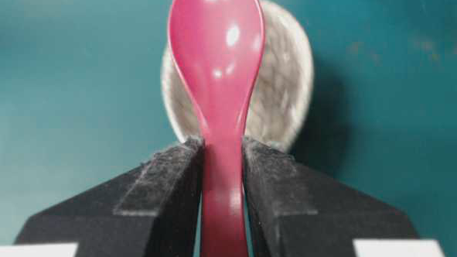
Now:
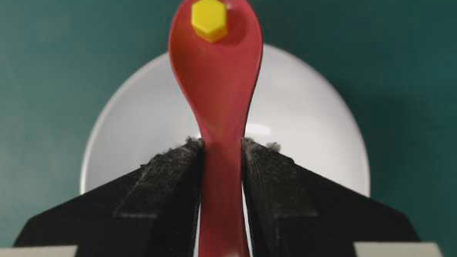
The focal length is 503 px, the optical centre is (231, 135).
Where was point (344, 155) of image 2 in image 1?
out of view
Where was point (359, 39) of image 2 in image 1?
out of view
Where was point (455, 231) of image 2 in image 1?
out of view
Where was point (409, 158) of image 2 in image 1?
out of view
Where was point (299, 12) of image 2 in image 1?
out of view
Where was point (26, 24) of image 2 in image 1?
out of view
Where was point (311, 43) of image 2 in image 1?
out of view
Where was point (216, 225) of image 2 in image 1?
moved
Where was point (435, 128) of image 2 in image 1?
out of view
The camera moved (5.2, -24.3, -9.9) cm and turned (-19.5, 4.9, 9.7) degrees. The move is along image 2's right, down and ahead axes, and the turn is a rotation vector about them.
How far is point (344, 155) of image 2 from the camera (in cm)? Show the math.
Same point in image 1: out of view, so can't triangulate
Depth by eye: about 26.9 cm
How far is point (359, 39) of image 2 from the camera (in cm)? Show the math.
Same point in image 1: out of view, so can't triangulate
Depth by eye: about 33.2 cm
